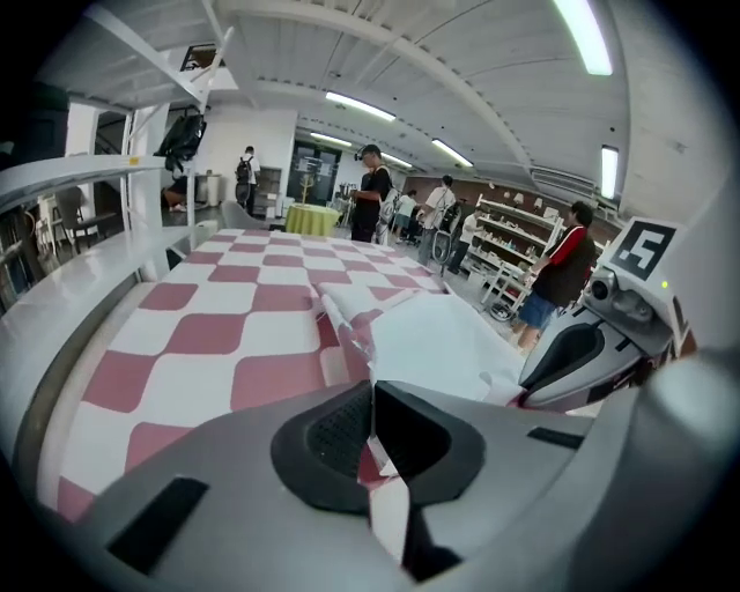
What's the range from the camera to point (x=298, y=164)?
Approx. 472.0 cm
Next, the distance between point (x=396, y=251) and point (x=458, y=335).
Approx. 46.3 cm
whether point (x=324, y=386) is farther from the viewer than point (x=495, y=227)
Yes or no?
No
